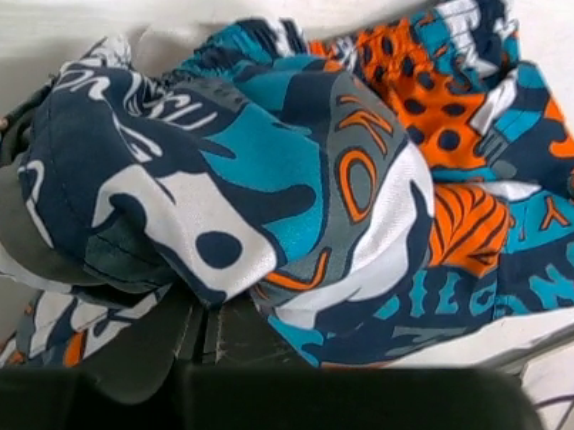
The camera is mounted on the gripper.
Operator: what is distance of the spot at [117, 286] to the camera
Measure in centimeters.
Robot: 13.1 cm.
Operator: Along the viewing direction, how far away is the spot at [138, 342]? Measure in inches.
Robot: 3.5 in.
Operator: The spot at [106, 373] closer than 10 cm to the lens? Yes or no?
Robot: Yes.
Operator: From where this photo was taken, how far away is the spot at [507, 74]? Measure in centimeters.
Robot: 34.1 cm.
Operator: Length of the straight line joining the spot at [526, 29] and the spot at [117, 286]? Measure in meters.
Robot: 0.372 m.
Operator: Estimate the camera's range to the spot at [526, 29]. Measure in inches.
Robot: 15.9 in.
